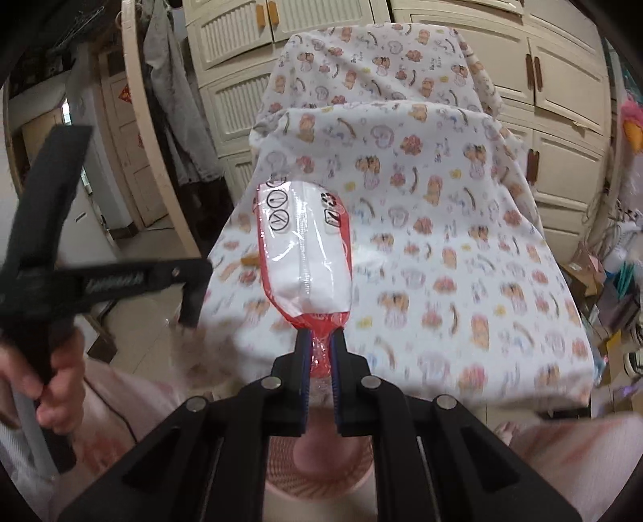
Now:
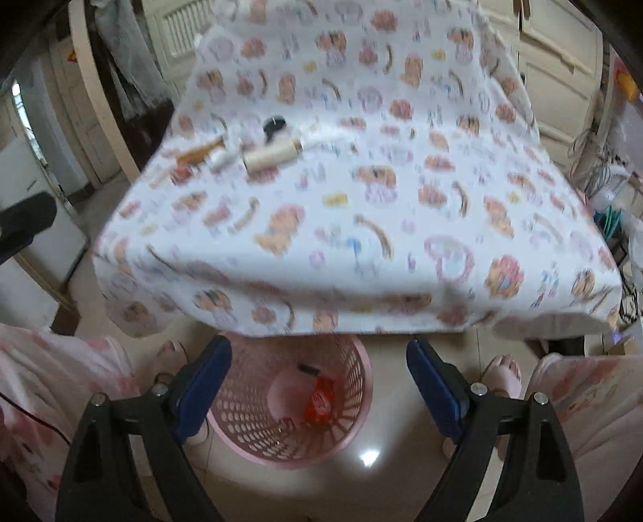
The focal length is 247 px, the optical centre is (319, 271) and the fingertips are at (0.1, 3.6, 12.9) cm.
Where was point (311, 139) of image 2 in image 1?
[350, 259]
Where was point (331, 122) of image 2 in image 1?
[366, 239]
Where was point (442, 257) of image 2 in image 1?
[428, 369]
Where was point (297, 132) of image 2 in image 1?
[340, 252]
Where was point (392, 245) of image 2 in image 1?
[396, 360]
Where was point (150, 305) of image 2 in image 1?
[210, 368]
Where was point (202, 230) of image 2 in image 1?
[270, 334]
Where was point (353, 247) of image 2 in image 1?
[372, 360]
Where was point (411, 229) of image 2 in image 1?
[411, 348]
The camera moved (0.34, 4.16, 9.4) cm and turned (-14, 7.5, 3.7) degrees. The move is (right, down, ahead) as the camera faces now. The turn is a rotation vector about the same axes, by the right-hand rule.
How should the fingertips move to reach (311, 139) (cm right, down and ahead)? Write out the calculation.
Match in image 1: (350, 259)
Lens distortion: too large to triangulate
Depth by eye: about 24.6 cm
Right of the camera: about -0.9 cm
Down from the camera: about -14.6 cm
Offset = (right, down, depth) - fingertips = (-0.9, -14.6, 24.6) - (0.1, 3.6, 12.9) = (-1.0, -18.2, 11.7) cm
Would the fingertips close on that exact spot? no
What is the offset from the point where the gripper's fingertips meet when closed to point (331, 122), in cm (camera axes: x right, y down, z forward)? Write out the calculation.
Match in image 1: (366, 239)
Lens distortion: too large to triangulate
Depth by eye: about 27.4 cm
Right of the camera: about 1.5 cm
Down from the camera: about -19.1 cm
Offset = (right, down, depth) - fingertips = (1.5, -19.1, 27.4) - (0.1, 3.6, 12.9) = (1.4, -22.7, 14.5) cm
Would the fingertips close on that exact spot? no
